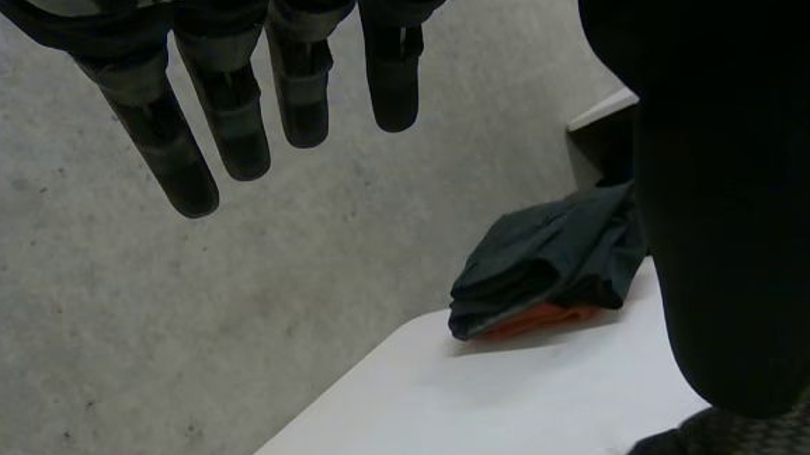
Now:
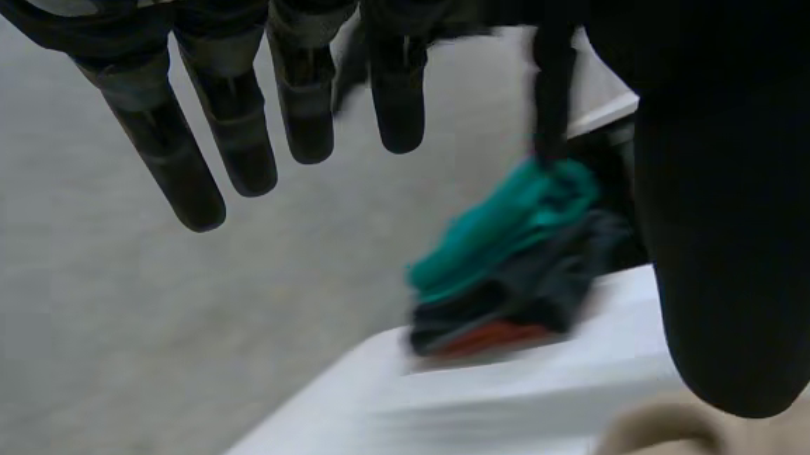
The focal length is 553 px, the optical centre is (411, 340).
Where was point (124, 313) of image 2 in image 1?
[175, 299]
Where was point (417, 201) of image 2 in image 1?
[452, 181]
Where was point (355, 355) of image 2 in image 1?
[396, 337]
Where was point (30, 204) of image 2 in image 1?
[84, 193]
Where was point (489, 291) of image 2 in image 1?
[538, 271]
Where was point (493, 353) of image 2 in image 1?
[541, 333]
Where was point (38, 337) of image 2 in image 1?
[96, 324]
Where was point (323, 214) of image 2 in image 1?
[361, 196]
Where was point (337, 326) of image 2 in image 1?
[377, 308]
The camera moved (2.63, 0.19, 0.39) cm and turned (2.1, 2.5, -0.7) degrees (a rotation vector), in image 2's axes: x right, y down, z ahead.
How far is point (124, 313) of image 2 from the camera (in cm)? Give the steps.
Match in image 1: (175, 299)
Lens distortion: small
With the camera's turn undone = (175, 299) rotated by (-2.1, -2.5, 0.7) degrees = (147, 316)
Shift in x = 147 - 124 = 23 px
Pixels from centre = 147 - 411 = -264 px
Depth = (focal length * move right - pixels from centre * move ahead) / shift = (553 * 2.63 - (-264) * 0.39) / 23 = (1454.39 - (-102.96)) / 23 = 1557.35 / 23 = 67.7 cm
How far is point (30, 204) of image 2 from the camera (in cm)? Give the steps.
Match in image 1: (84, 193)
Lens distortion: small
With the camera's turn undone = (84, 193) rotated by (-2.1, -2.5, 0.7) degrees = (56, 207)
Shift in x = 56 - 30 = 26 px
Pixels from centre = 56 - 411 = -355 px
Depth = (focal length * move right - pixels from centre * move ahead) / shift = (553 * 2.63 - (-355) * 0.39) / 26 = (1454.39 - (-138.45)) / 26 = 1592.84 / 26 = 61.3 cm
